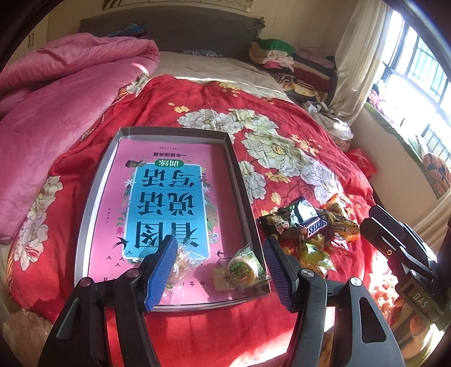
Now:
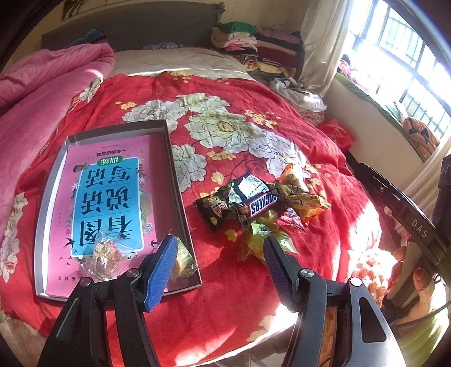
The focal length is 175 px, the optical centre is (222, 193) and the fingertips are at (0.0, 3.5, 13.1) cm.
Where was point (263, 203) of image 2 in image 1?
[317, 226]
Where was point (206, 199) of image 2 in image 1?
[269, 217]
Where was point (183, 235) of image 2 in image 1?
[253, 249]
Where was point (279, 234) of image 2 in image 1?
[323, 254]
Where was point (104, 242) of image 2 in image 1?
[178, 249]
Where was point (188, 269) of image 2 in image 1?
[261, 280]
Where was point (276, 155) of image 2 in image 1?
[321, 183]
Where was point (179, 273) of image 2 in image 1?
[251, 283]
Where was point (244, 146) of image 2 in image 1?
[296, 171]
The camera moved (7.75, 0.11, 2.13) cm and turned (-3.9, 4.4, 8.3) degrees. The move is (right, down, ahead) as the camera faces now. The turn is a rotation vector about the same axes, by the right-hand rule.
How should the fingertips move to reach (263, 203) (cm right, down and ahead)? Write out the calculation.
Same point in image 1: (317, 226)
Lens distortion: too large to triangulate
Depth ~ 23.0 cm
Right of the camera ~ 5.6 cm
Down from the camera ~ 1.3 cm
Offset = (right, down, depth) - fingertips = (5.6, 1.3, 23.0) - (0.0, 3.5, 13.1) = (5.6, -2.2, 9.9) cm
Between the fingers? no
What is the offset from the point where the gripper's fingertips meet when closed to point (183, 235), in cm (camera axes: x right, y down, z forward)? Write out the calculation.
Same point in image 1: (253, 249)
Lens distortion: small
Without the rotation = (253, 249) rotated by (3.9, -4.4, -8.3) degrees = (246, 232)
Shift in x = 246 - 183 = 63 px
Pixels from centre = 246 - 222 = 24 px
Depth = (focal length * move right - pixels from centre * move ahead) / shift = (175 * 7.75 - 24 * 2.13) / 63 = (1356.25 - 51.12) / 63 = 1305.13 / 63 = 20.7 cm
Right of the camera ~ -4.8 cm
Down from the camera ~ 5.2 cm
Offset = (right, down, depth) - fingertips = (-4.8, 5.2, 20.7) - (0.0, 3.5, 13.1) = (-4.8, 1.7, 7.6) cm
Between the fingers? no
